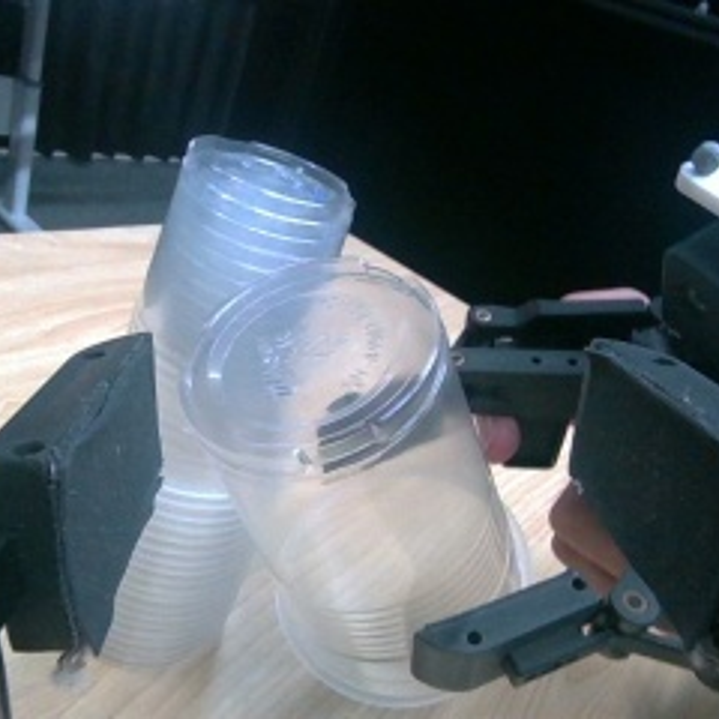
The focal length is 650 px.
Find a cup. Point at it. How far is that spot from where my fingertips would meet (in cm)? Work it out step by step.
Where the fingertips would meet: at (364, 403), depth ≈ 11.4 cm
Cup: at (325, 402), depth ≈ 10.9 cm
Forward = object depth - fingertip depth = 10.9 - 11.4 = -0.5 cm
Right of the fingertips ≈ -0.7 cm
Down from the fingertips ≈ 0.0 cm
Straight-line distance = sqrt(forward^2 + right^2 + down^2) = sqrt((-0.5)^2 + (-0.7)^2 + 0.0^2) = 0.9 cm
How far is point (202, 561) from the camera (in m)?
0.218
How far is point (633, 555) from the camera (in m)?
0.086
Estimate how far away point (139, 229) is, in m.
0.588
